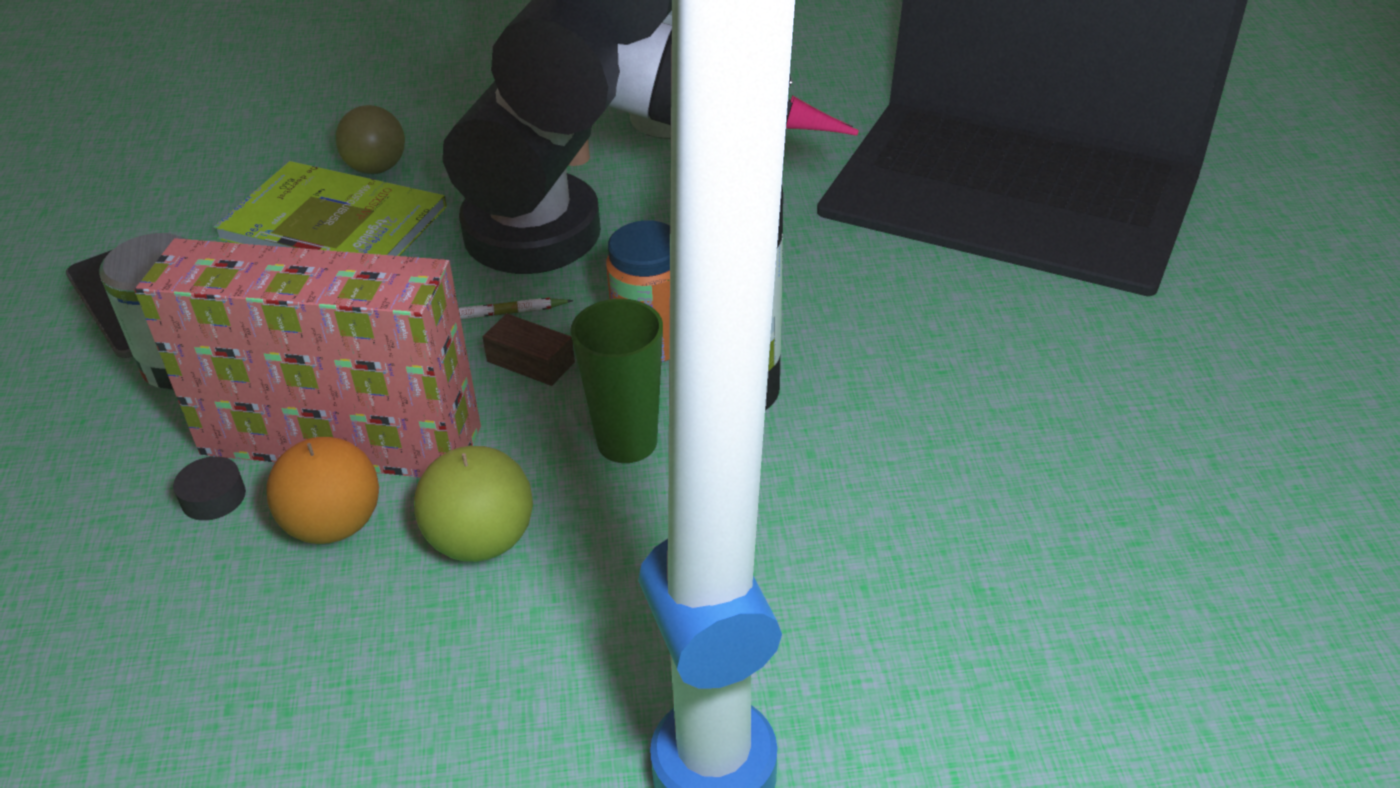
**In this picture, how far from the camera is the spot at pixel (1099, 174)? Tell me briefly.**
125.6 cm or so.

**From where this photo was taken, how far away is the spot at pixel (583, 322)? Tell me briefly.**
About 96.1 cm.

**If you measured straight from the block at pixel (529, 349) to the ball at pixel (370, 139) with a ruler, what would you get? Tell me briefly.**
Around 34.5 cm, point to point.

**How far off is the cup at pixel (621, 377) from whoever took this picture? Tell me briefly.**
Approximately 93.5 cm.

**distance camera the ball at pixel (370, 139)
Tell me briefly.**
126.9 cm.

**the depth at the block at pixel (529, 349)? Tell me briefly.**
Depth: 106.1 cm.

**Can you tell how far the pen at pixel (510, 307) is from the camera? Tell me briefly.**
Its depth is about 113.7 cm.

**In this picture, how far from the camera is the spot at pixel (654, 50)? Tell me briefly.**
100.6 cm, roughly.

